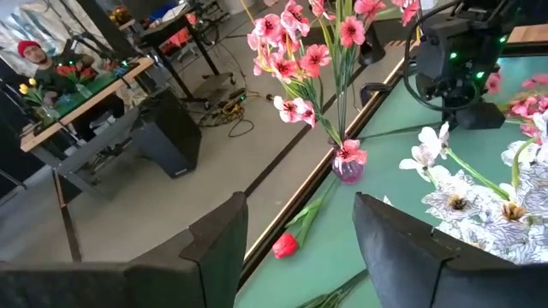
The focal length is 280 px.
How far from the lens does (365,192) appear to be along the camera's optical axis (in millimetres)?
539

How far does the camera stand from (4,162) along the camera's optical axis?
3620mm

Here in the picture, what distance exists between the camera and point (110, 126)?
8.107 ft

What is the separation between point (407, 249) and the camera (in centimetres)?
6.9

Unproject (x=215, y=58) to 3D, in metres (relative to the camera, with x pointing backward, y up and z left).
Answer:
(-4.094, 1.464, 0.905)

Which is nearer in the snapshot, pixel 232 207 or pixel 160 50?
pixel 232 207

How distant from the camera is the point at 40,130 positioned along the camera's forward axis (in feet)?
7.346

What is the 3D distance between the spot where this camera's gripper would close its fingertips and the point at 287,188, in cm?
174.9

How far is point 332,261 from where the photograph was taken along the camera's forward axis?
1.530ft

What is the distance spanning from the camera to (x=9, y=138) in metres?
3.567

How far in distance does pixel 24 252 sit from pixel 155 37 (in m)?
2.506

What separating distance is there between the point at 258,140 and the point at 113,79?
1402 millimetres

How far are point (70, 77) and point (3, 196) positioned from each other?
2720 millimetres

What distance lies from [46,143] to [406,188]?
2.808 m

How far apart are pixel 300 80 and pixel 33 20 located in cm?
428.4

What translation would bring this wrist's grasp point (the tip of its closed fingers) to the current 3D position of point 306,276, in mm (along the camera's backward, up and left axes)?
(-355, -183, -41)

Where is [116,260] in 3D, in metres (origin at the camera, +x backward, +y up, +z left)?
(-2.064, -0.782, 1.199)

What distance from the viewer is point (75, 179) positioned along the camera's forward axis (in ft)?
8.349

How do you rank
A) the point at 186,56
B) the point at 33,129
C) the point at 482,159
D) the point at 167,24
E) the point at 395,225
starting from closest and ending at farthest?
1. the point at 395,225
2. the point at 482,159
3. the point at 33,129
4. the point at 167,24
5. the point at 186,56

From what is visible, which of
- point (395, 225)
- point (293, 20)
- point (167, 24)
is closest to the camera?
point (395, 225)

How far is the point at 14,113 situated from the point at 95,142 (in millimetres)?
1001

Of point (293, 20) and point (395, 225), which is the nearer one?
point (395, 225)

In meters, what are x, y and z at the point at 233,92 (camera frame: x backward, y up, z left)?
(-3.285, 0.755, 0.511)

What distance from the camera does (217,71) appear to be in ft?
11.846

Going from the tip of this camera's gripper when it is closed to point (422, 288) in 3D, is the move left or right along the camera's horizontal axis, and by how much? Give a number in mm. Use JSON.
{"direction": "right", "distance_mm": 24}

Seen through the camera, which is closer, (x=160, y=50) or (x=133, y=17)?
(x=133, y=17)

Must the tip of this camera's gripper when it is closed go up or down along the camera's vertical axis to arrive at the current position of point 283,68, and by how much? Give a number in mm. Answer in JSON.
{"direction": "up", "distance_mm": 113}
